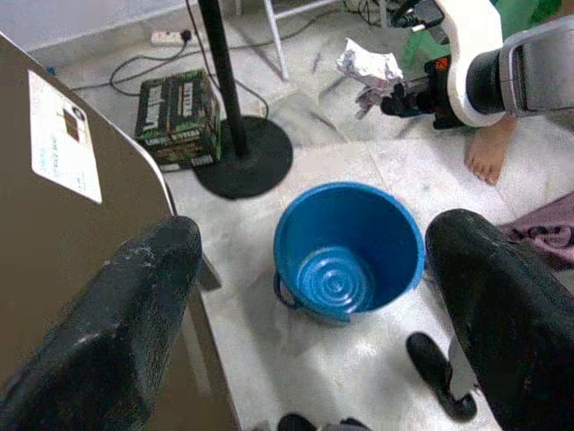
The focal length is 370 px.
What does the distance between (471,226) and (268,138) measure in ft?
3.166

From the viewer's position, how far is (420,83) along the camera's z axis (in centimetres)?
36.9

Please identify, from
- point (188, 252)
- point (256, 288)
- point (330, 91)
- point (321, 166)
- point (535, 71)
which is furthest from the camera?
point (330, 91)

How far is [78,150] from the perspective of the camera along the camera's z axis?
24.8 centimetres

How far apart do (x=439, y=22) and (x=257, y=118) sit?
2.557 ft

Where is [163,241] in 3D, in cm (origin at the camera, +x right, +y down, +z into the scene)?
(-2.7, 0.6, 7.9)

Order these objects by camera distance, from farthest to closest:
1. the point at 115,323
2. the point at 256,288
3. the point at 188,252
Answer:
the point at 256,288
the point at 188,252
the point at 115,323

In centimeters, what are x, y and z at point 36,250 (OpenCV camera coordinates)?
(-12.3, 1.7, 17.6)

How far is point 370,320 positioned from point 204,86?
2.360ft

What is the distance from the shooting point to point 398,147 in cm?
103.7

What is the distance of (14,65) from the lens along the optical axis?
23.4 cm

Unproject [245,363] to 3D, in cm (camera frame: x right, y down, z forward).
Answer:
(-9.7, 32.0, 79.1)

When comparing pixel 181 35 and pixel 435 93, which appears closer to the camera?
pixel 435 93

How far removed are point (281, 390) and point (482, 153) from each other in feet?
2.568

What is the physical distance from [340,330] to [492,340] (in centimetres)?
77.8

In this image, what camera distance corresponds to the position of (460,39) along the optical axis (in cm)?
30.6

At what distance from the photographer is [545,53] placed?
0.831ft

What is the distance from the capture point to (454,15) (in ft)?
0.990

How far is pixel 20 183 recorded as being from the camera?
0.187 meters

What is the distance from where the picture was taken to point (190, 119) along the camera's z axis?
898 mm

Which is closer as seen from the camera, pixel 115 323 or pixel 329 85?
pixel 115 323

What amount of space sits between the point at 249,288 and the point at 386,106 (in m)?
0.576

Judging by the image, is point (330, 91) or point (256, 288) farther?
point (330, 91)
